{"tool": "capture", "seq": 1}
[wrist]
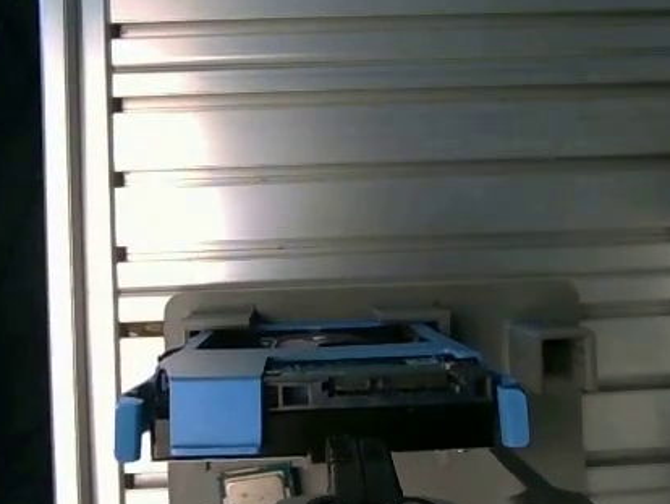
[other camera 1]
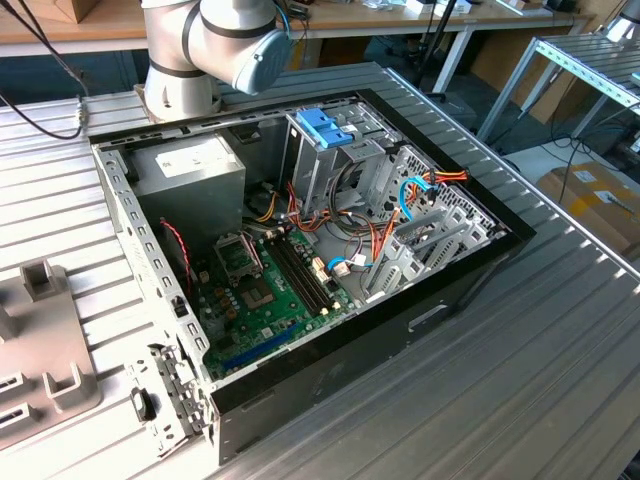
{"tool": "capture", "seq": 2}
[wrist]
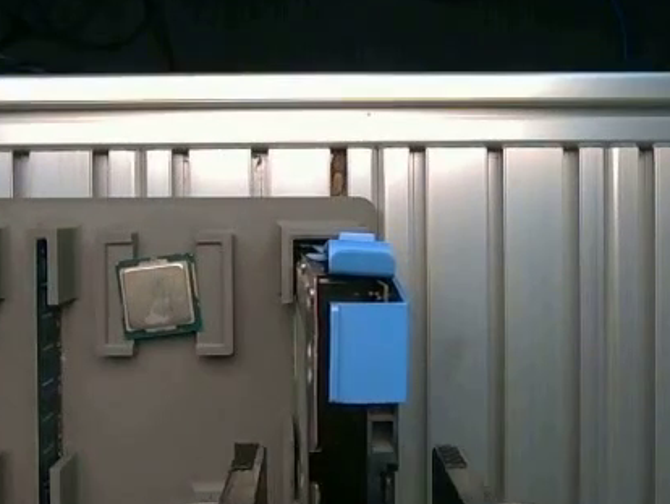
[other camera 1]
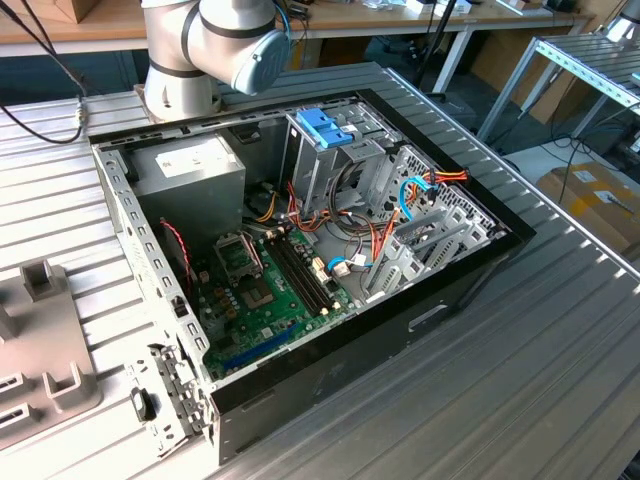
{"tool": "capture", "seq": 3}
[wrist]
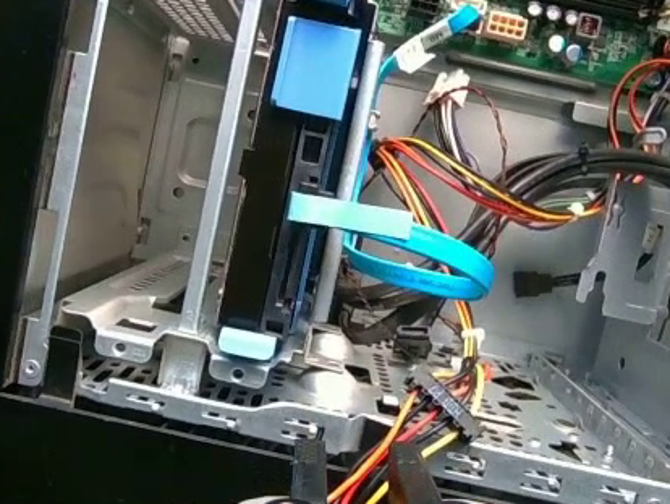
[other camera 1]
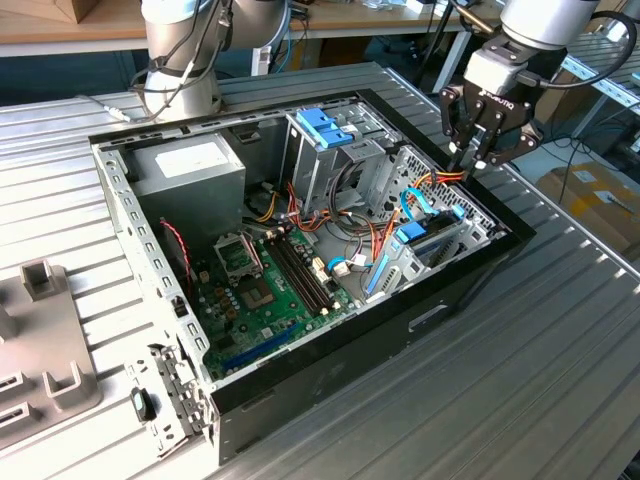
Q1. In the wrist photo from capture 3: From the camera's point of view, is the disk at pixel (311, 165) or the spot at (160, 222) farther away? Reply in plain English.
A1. The spot at (160, 222) is further away.

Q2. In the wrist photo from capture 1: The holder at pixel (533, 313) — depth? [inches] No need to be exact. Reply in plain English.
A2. Roughly 14in.

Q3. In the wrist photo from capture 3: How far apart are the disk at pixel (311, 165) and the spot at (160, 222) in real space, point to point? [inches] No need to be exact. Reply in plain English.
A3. I'd say 7in.

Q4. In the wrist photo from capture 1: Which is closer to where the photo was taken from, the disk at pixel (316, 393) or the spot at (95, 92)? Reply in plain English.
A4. That would be the disk at pixel (316, 393).

